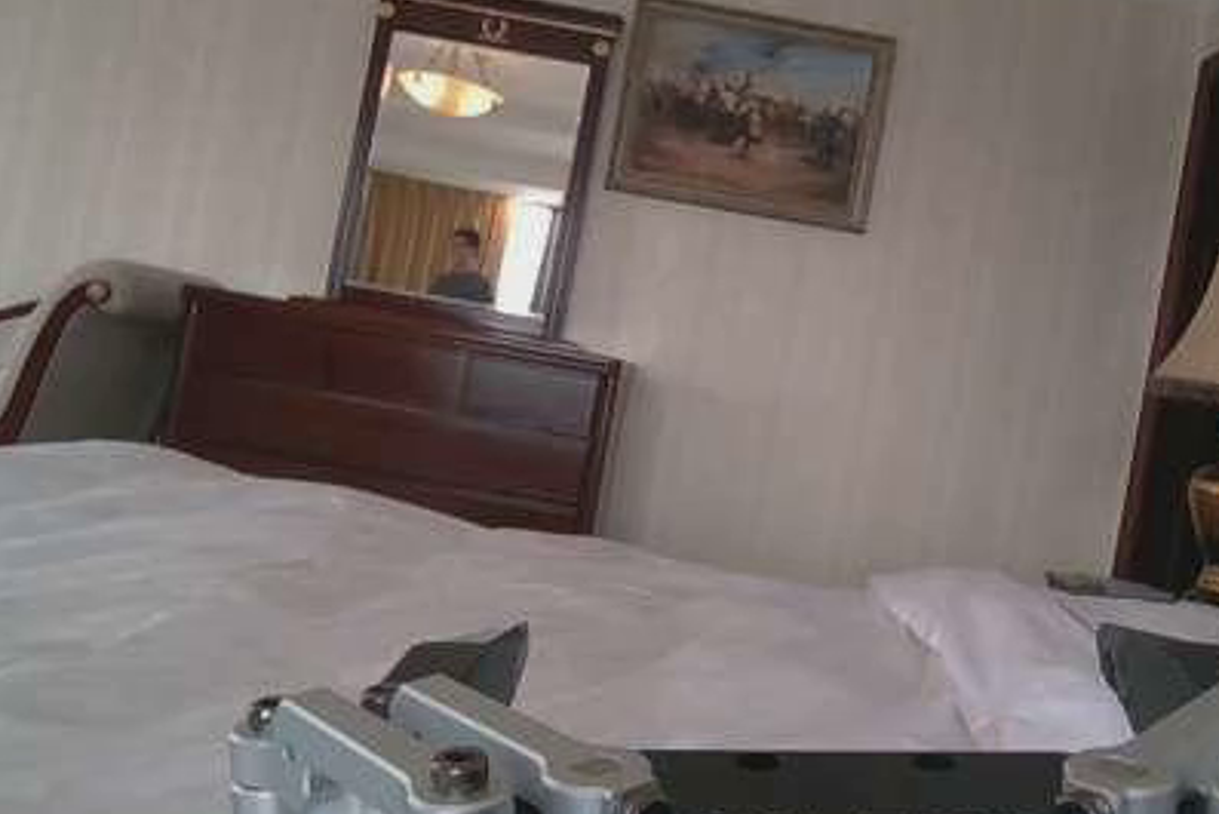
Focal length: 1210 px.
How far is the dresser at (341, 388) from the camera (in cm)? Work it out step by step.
Real size ≈ 115.2 cm
Edges: (181, 353), (609, 448)
Size in pixels = √((609 - 181)² + (448 - 353)²) = 438 px
Depth = focal length · real size / size in pixels = 1210 · 115.2 / 438 = 318.2 cm
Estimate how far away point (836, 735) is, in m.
0.88
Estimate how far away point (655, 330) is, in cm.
366.9
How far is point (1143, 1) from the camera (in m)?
3.74
